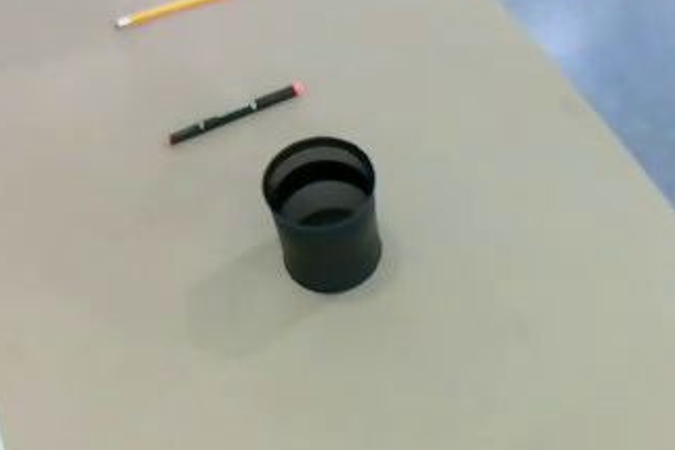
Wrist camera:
I'm curious how wide the pen holder seen at (322, 177) is. Tell me briefly.
Approximately 7.2 centimeters.

What's the overall length of the pen holder seen at (322, 177)? Tell me briefly.
About 12.1 centimeters.

How far is the pen holder seen at (322, 177) from where the picture was taken? Tell me briefly.
It's 58.3 centimeters away.

